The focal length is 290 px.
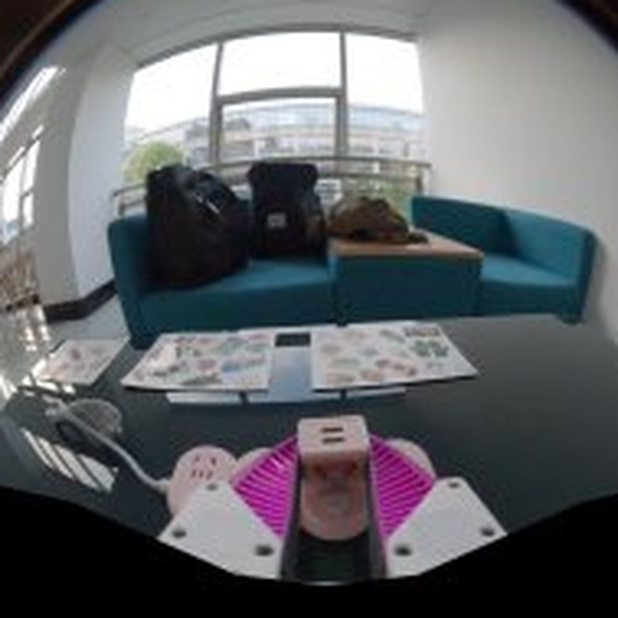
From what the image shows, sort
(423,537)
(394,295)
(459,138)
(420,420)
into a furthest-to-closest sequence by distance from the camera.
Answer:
(459,138) > (394,295) > (420,420) > (423,537)

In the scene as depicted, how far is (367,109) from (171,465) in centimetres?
316.1

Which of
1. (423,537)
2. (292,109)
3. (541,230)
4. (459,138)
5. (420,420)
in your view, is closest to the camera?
(423,537)

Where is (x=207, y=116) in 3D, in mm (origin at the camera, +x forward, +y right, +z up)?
(2388, -1118, 2079)

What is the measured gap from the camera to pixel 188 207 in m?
0.738

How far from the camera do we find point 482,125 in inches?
54.63

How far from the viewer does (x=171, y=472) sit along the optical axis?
20.2cm

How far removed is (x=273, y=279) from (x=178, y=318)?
30.9 cm

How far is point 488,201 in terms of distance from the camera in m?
1.552

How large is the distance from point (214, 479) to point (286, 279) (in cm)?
69.0

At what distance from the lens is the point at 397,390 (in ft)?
0.992

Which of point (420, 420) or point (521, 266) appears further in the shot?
point (521, 266)

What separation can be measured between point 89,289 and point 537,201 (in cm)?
351.9

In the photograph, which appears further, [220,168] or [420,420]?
[220,168]

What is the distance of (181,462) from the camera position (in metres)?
0.179

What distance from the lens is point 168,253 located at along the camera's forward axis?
77.2 cm

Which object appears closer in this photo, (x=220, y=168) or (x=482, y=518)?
(x=482, y=518)

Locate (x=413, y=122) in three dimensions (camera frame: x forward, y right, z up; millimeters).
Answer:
(2374, 1047, 1982)

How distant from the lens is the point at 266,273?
91.7cm

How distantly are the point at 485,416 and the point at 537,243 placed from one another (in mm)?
1311

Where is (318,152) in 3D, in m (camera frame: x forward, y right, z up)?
(2.599, 0.076, 1.600)

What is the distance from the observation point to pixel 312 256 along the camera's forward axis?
3.669ft

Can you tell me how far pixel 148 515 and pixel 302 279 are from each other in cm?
71.4
